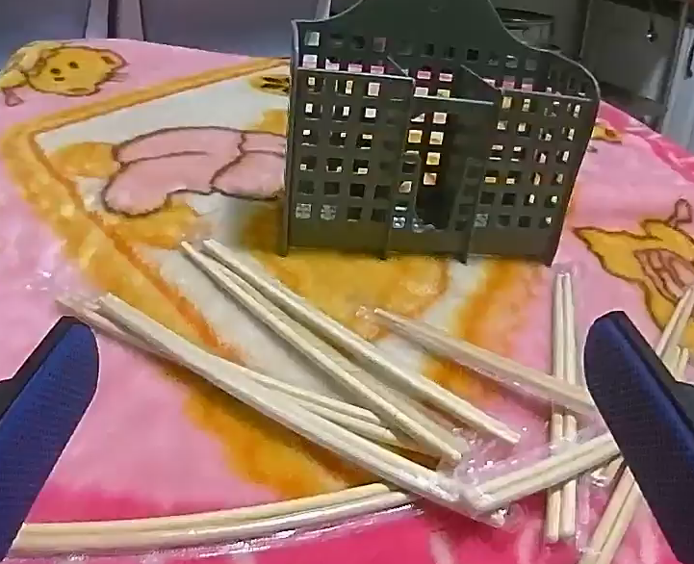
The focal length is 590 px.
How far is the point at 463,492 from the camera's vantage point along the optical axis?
0.636 feet

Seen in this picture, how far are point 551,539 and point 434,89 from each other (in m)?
0.28

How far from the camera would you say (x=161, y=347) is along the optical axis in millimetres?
242

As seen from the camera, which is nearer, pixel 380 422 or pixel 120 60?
pixel 380 422

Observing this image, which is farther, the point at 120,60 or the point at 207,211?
the point at 120,60

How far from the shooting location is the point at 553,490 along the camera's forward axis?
0.671ft

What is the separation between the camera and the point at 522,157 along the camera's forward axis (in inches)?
12.81

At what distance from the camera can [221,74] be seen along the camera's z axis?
0.65m

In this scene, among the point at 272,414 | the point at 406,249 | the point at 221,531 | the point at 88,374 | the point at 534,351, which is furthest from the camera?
the point at 406,249

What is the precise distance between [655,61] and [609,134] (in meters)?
1.26

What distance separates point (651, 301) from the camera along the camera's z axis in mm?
338

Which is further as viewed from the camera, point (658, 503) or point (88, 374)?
point (88, 374)

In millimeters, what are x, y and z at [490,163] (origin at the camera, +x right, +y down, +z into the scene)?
(81, -65, 323)

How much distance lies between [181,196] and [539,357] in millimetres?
240

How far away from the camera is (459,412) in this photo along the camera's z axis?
0.774 feet

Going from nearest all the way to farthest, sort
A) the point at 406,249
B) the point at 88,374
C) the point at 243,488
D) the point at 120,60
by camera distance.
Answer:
the point at 88,374, the point at 243,488, the point at 406,249, the point at 120,60

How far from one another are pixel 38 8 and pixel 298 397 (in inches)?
27.62

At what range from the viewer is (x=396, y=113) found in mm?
300

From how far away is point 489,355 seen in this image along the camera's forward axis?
0.867 ft

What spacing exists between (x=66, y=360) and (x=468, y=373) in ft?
0.66

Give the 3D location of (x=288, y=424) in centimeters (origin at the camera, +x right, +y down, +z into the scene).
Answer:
(-2.2, 5.4, 21.9)

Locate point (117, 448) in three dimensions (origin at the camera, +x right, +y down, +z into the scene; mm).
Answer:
(-82, 64, 202)

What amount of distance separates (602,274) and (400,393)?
0.18 meters
